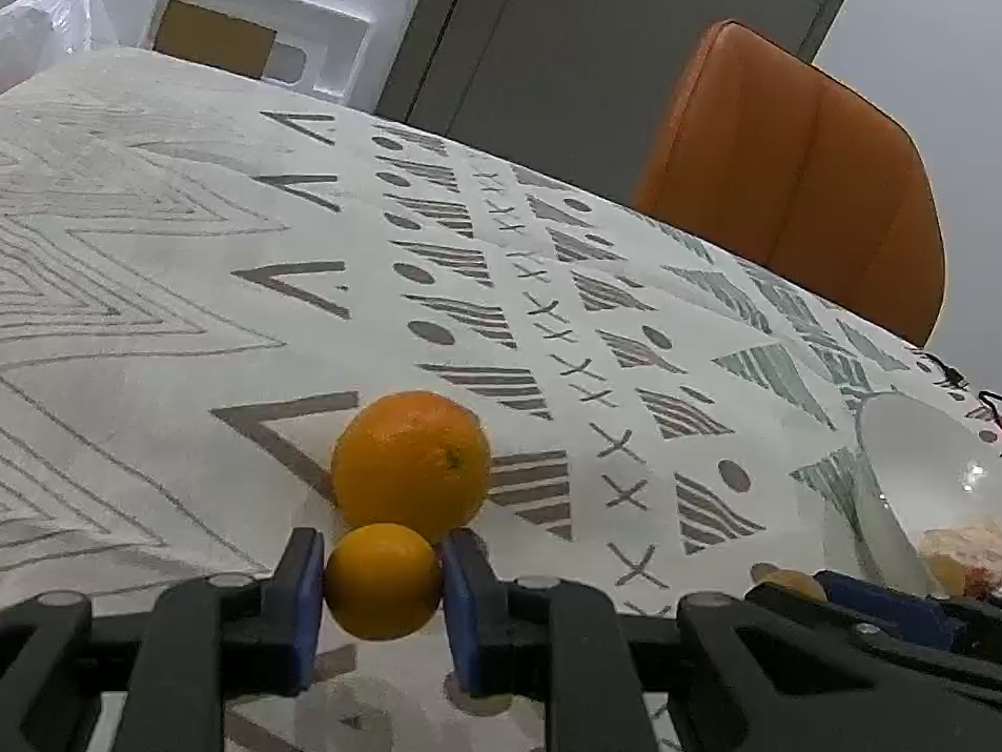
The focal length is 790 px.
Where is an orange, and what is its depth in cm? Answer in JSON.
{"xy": [408, 459], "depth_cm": 19.5}
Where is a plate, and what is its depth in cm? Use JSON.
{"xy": [928, 473], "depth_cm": 34.0}
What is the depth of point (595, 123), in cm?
170.2
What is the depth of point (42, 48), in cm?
133.7
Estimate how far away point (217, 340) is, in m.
0.246
